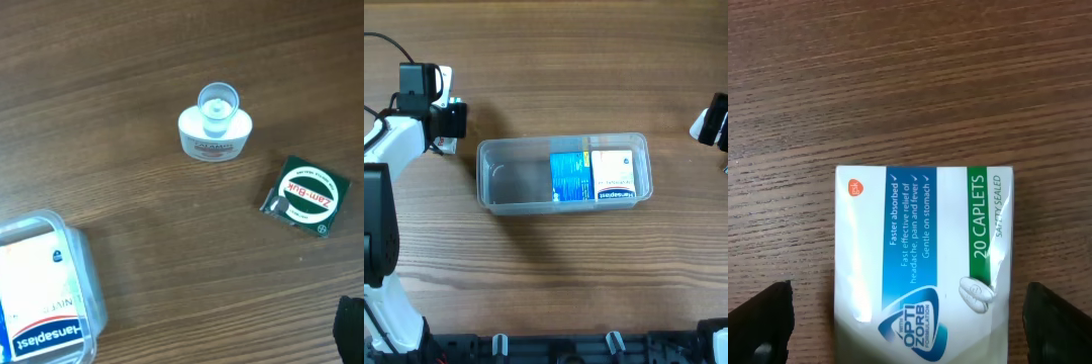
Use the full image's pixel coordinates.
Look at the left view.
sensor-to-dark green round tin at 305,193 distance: 362 millimetres
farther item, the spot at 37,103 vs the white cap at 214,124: The spot at 37,103
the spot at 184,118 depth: 313 millimetres
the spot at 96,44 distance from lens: 433 millimetres
